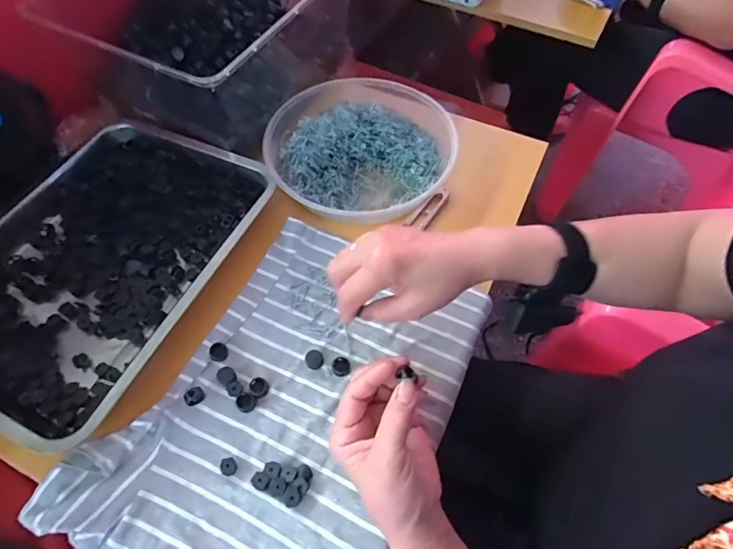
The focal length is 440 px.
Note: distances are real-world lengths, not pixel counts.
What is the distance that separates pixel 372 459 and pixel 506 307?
18.1cm

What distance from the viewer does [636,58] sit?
35.92 inches

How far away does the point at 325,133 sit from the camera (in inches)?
20.47

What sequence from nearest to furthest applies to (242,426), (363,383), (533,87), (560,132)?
1. (363,383)
2. (242,426)
3. (533,87)
4. (560,132)

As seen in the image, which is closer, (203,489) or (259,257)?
(203,489)

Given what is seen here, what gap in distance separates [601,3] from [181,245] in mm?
862

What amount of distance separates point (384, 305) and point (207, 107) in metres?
0.361

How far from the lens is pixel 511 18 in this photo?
2.684 ft

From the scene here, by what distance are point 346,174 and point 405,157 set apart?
75mm

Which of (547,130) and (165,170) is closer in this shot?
(165,170)

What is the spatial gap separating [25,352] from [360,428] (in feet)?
1.097

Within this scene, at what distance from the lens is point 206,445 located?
0.386 metres

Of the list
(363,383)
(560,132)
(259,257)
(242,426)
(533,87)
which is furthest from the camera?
(560,132)

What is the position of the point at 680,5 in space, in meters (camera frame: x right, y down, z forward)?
(0.506, -0.436, 0.728)

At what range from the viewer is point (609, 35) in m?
0.884

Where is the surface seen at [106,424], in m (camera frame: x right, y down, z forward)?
(-0.235, 0.135, 0.395)

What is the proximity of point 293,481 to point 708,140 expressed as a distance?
1014 mm

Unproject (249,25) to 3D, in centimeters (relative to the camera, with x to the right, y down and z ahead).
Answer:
(-15.2, -32.1, 57.0)

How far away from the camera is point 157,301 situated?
1.480ft

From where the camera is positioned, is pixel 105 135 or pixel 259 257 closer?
pixel 259 257

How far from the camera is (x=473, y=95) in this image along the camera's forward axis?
1.411 m

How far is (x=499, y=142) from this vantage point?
586mm

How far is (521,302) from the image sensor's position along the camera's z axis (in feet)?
1.319
